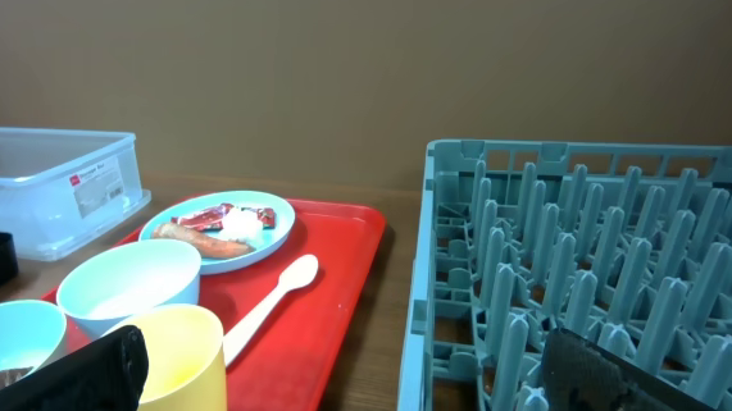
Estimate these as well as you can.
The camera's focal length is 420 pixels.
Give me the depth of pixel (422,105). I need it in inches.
Maybe 23.0in.
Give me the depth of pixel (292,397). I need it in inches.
Maybe 12.0in.
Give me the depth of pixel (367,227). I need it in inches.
Maybe 20.9in.
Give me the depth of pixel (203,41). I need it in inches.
Maybe 23.9in.
